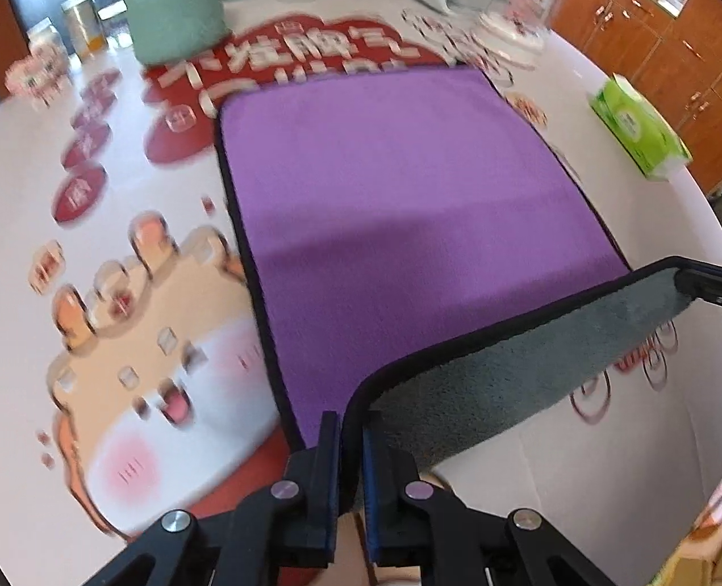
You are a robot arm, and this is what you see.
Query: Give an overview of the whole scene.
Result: A dark two-fingered gripper holds the corner of a purple cloth with a black border, folding it up so its grey underside shows. The cloth lies on a table decorated with a smiling cartoon animal. A green package and other items sit near the table's edges, with wooden cabinets in the background.
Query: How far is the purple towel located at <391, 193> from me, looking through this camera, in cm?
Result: around 22.8 centimetres
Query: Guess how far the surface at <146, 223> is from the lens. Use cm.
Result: around 20.3 centimetres
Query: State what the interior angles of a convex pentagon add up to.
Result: The interior angles of a convex pentagon add up to 540 degrees.
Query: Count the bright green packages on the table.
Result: One green package
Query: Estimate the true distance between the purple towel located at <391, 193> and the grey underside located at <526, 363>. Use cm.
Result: around 13.8 centimetres
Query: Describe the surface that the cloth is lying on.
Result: It is a pale table covering printed with cartoon artwork and red and white lettering.
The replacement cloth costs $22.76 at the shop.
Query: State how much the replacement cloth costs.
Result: $22.76
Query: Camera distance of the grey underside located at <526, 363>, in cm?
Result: around 15.6 centimetres
